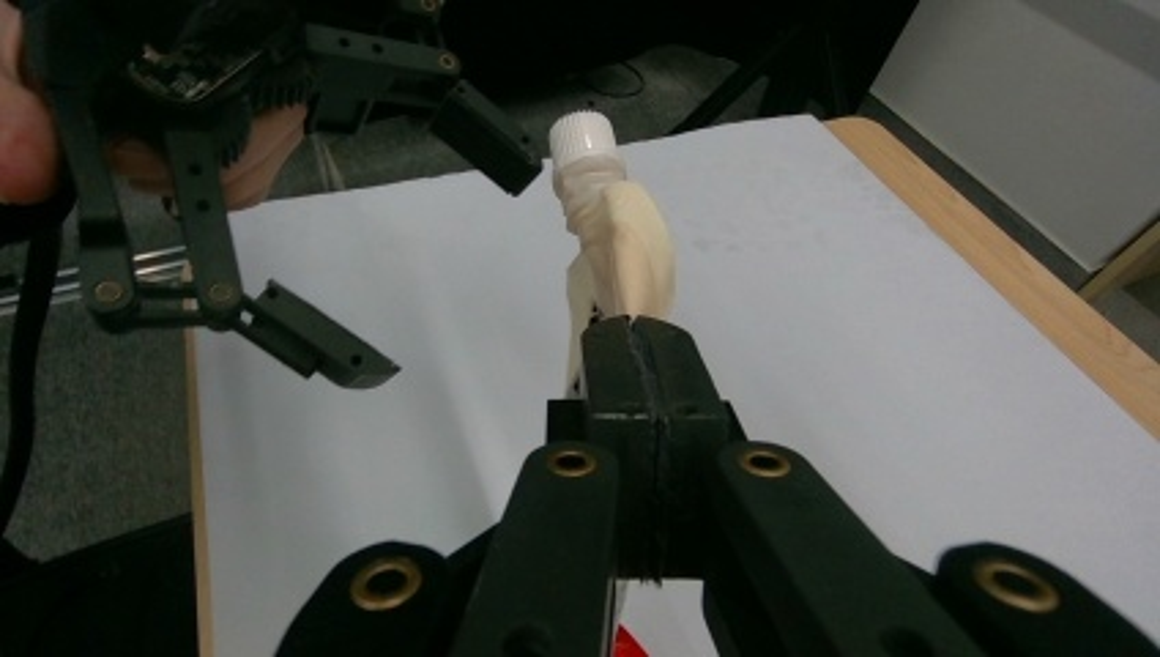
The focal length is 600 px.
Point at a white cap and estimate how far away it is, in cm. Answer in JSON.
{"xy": [581, 135], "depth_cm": 12.3}
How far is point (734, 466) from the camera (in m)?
0.07
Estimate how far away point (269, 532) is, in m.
0.27
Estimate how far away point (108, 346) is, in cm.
112.0
